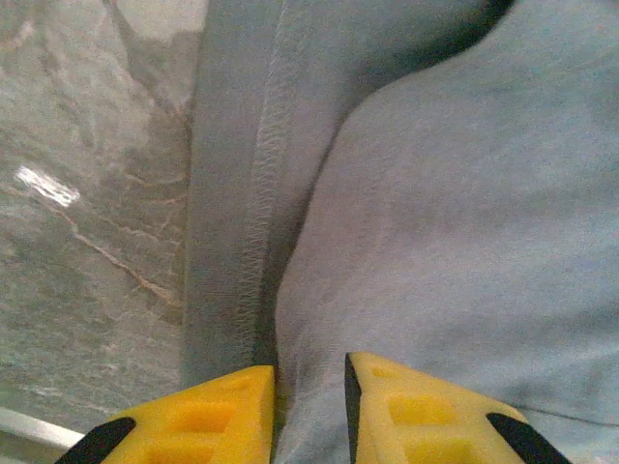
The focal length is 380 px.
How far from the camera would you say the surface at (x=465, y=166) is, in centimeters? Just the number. 10.8
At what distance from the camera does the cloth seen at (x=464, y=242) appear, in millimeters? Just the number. 115
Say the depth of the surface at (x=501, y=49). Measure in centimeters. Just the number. 9.8
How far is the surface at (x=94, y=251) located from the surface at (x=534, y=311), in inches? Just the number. 5.5
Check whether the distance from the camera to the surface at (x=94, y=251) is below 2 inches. no
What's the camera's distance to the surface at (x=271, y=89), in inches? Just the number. 3.5
